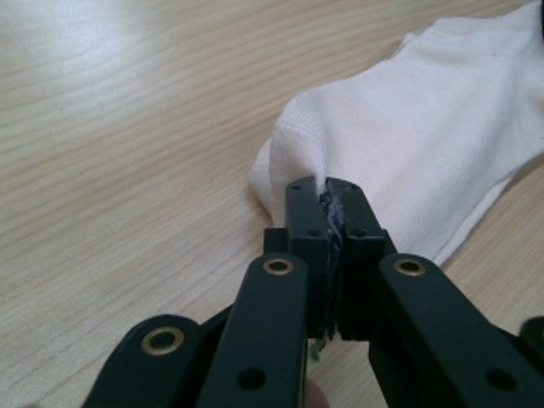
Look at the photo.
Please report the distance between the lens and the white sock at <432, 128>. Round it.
14 cm
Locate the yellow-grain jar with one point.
yellow-grain jar not visible
